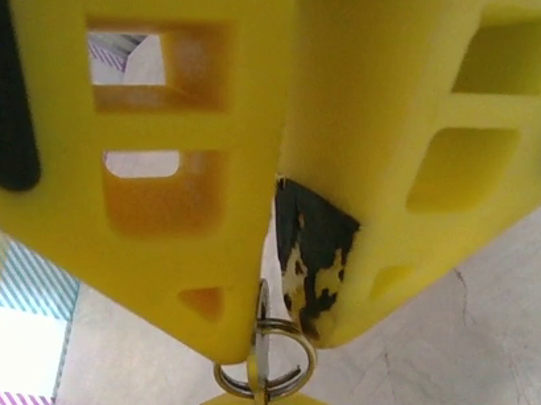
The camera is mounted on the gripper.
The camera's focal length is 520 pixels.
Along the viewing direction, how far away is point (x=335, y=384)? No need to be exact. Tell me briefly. Approximately 28 cm.
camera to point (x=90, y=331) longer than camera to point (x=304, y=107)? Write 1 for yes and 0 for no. 1
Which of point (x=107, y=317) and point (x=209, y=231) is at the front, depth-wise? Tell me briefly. I'd say point (x=209, y=231).
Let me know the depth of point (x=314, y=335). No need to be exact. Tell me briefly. About 7 cm.
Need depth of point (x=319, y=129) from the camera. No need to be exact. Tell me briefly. The depth is 6 cm.
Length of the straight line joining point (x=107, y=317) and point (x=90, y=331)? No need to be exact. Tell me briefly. Close to 4 cm.
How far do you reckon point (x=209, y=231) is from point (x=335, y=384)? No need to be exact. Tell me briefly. Approximately 25 cm.
